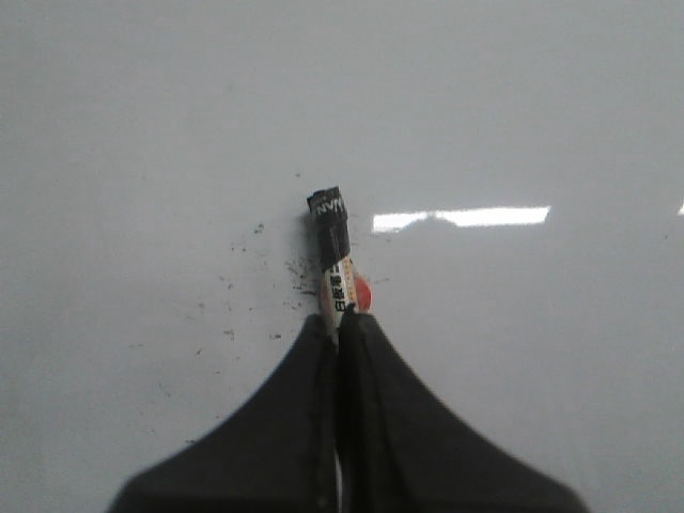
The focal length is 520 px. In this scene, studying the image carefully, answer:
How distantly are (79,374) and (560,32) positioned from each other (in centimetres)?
36.2

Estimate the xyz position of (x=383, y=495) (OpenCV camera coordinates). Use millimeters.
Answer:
(5, 31, 63)

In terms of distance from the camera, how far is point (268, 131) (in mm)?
327

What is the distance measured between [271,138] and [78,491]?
244mm

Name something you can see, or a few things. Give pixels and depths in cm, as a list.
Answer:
- black marker (335, 248): 27.8 cm
- whiteboard (556, 353): 32.2 cm

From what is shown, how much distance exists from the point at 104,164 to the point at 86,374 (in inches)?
5.07

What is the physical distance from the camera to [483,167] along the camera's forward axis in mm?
326

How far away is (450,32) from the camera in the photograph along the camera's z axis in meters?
0.329

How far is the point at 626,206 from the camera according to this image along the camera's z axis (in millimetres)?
325

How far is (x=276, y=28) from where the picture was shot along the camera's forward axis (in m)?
0.330

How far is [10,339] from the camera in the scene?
0.321 meters

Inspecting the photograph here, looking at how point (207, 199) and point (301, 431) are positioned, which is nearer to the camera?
point (301, 431)

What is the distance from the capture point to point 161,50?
1.083 feet

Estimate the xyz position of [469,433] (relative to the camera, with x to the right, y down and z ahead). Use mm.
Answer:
(18, 28, 74)

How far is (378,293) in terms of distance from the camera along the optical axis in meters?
0.323

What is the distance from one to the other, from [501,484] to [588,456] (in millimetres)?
309
